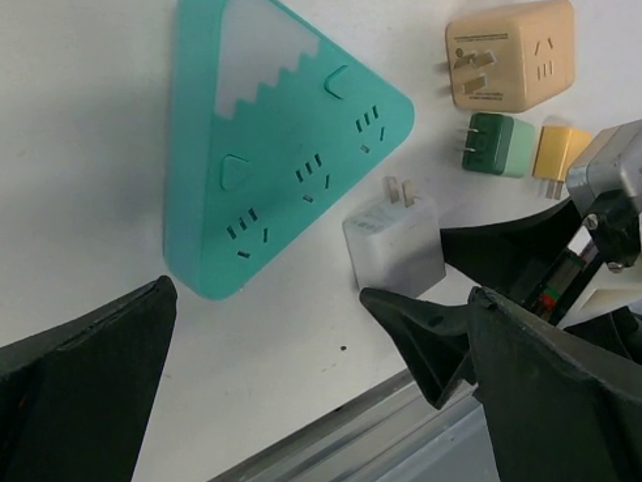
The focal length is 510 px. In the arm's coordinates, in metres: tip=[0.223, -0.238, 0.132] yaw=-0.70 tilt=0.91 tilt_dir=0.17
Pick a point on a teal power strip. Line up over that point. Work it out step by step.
Teal power strip: pixel (268, 149)
Going straight down, the gripper lands at: (192, 236)
Offset right in the picture ≈ 0.032 m
Offset up in the picture ≈ 0.036 m
Picture right, in the arm's axes = (cos(yaw), sin(yaw)) = (cos(-0.70), sin(-0.70)) = (0.765, -0.644)
Picture up, in the arm's axes = (-sin(yaw), cos(yaw)) = (0.644, 0.765)
Move = offset right · picture right + offset up · picture up = 0.032 · (0.765, -0.644) + 0.036 · (0.644, 0.765) = (0.048, 0.007) m
Goal = tip + move = (0.223, -0.238) + (0.048, 0.007) = (0.271, -0.231) m
Length of the move = √(0.048² + 0.007²) = 0.049 m
Lined up before moving (within 0.02 m)? 0.049 ≥ 0.02, so no
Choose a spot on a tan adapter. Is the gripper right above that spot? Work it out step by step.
Tan adapter: pixel (512, 51)
Going straight down, the gripper lands at: (192, 236)
Offset right in the picture ≈ 0.185 m
Offset up in the picture ≈ 0.088 m
Picture right, in the arm's axes = (cos(yaw), sin(yaw)) = (cos(-0.70), sin(-0.70)) = (0.765, -0.644)
Picture up, in the arm's axes = (-sin(yaw), cos(yaw)) = (0.644, 0.765)
Move = offset right · picture right + offset up · picture up = 0.185 · (0.765, -0.644) + 0.088 · (0.644, 0.765) = (0.198, -0.052) m
Goal = tip + move = (0.223, -0.238) + (0.198, -0.052) = (0.421, -0.290) m
Length of the move = √(0.198² + (-0.052)²) = 0.205 m
Lined up (within 0.02 m)? 0.205 ≥ 0.02, so no
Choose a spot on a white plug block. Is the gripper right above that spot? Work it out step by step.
White plug block: pixel (392, 237)
Going straight down, the gripper lands at: (192, 236)
Offset right in the picture ≈ 0.119 m
Offset up in the picture ≈ -0.017 m
Picture right, in the arm's axes = (cos(yaw), sin(yaw)) = (cos(-0.70), sin(-0.70)) = (0.765, -0.644)
Picture up, in the arm's axes = (-sin(yaw), cos(yaw)) = (0.644, 0.765)
Move = offset right · picture right + offset up · picture up = 0.119 · (0.765, -0.644) + (-0.017) · (0.644, 0.765) = (0.080, -0.090) m
Goal = tip + move = (0.223, -0.238) + (0.080, -0.090) = (0.303, -0.328) m
Length of the move = √(0.080² + (-0.090)²) = 0.120 m
Lined up (within 0.02 m)? 0.120 ≥ 0.02, so no
